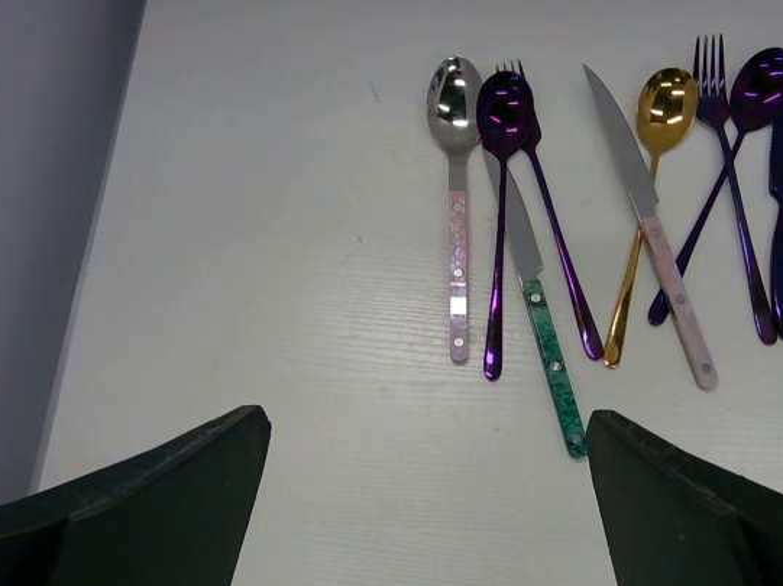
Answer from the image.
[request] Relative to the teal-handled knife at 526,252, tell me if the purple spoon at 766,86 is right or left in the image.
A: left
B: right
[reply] B
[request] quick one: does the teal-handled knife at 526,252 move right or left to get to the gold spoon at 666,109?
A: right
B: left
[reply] A
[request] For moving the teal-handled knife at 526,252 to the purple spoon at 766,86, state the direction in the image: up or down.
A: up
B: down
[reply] A
